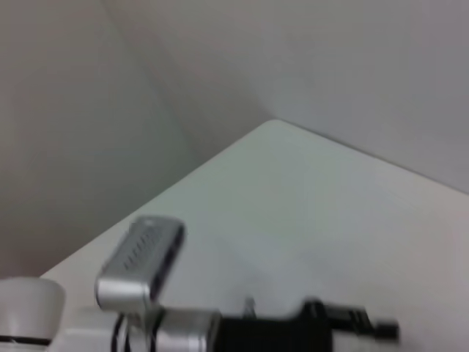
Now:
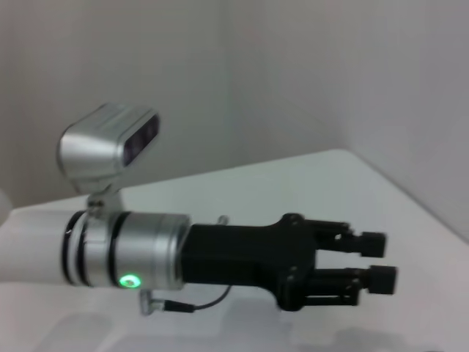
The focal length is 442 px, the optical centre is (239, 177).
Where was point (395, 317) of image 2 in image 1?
[341, 241]
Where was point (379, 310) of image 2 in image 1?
[329, 241]
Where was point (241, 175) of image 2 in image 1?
[197, 180]
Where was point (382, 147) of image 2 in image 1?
[294, 110]
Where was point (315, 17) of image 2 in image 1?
[199, 25]
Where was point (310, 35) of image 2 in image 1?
[202, 40]
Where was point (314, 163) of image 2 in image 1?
[251, 144]
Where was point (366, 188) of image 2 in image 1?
[295, 148]
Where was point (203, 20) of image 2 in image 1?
[110, 52]
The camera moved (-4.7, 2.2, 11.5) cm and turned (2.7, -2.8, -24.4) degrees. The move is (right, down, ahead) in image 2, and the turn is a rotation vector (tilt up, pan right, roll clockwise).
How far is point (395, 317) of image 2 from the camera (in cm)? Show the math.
Same point in image 1: (341, 241)
Lens distortion: small
With the camera's turn undone = (341, 241) rotated by (-2.7, 2.8, 24.4) degrees = (324, 305)
Shift in x = 324 - 395 = -71 px
Pixels from centre = 324 - 239 = 85 px
Depth = (focal length * move right - pixels from centre * move ahead) / shift = (442 * (-4.7) - 85 * 11.5) / (-71) = (-2077.4 - 977.5) / (-71) = -3054.9 / (-71) = 43.0 cm
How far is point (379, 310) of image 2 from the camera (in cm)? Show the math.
Same point in image 1: (329, 241)
Lens distortion: small
With the camera's turn undone = (329, 241) rotated by (-2.7, 2.8, 24.4) degrees = (312, 299)
Shift in x = 312 - 379 = -67 px
Pixels from centre = 312 - 239 = 73 px
Depth = (focal length * move right - pixels from centre * move ahead) / shift = (442 * (-4.7) - 73 * 11.5) / (-67) = (-2077.4 - 839.5) / (-67) = -2916.9 / (-67) = 43.5 cm
